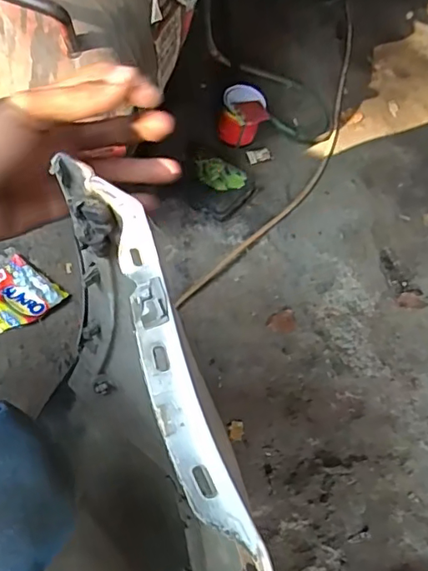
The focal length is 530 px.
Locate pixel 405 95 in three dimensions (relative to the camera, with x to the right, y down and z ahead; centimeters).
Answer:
(37.3, -37.3, 114.3)

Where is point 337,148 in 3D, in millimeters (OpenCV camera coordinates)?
(217, -244, 1019)

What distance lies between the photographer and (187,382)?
212 mm

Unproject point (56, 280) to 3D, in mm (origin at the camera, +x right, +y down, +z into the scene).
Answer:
(-251, -6, 811)

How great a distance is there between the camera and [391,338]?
840mm

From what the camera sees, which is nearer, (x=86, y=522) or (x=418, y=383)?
(x=86, y=522)

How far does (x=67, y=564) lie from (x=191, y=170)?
0.615 meters

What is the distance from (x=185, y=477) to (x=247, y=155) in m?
0.831

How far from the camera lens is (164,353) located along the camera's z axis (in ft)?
0.718

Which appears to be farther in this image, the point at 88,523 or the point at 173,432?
the point at 88,523

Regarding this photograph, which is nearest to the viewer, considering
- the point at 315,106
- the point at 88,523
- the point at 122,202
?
the point at 122,202

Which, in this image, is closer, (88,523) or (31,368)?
(88,523)

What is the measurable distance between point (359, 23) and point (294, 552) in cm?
107.3

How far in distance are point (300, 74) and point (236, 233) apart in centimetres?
40.1

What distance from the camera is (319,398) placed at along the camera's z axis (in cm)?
76.2

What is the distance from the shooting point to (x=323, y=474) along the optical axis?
0.693 m

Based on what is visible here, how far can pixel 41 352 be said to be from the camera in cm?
73.2

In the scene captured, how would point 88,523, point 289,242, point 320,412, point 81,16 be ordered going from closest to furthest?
point 81,16 → point 88,523 → point 320,412 → point 289,242

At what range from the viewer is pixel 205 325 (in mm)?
803

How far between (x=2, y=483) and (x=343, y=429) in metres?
0.584

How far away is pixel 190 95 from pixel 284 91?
0.179 metres

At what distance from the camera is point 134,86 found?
31.6 cm

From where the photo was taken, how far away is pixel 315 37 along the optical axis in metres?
1.150
